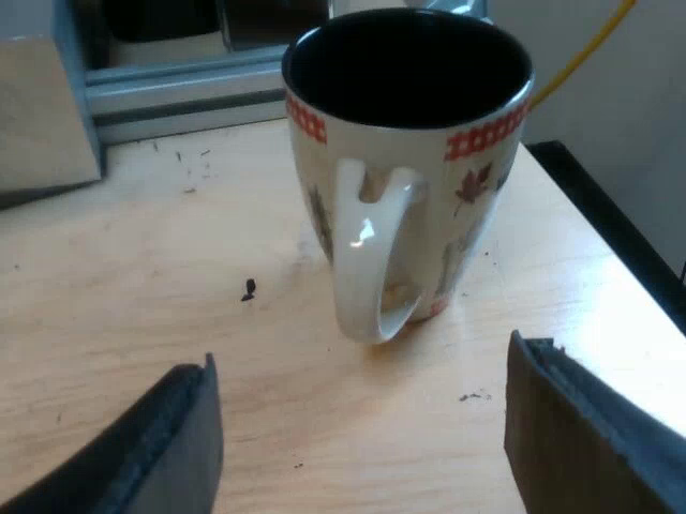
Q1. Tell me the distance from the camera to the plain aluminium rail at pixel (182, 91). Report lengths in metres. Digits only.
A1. 0.352

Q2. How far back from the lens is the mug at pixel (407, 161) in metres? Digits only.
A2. 0.192

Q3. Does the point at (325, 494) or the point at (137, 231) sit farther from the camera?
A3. point at (137, 231)

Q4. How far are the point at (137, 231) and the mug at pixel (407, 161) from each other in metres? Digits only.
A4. 0.169

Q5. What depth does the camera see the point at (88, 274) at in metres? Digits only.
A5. 0.291

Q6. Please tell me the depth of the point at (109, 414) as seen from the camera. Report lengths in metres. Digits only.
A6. 0.237

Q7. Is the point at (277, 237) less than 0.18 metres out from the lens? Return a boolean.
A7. false

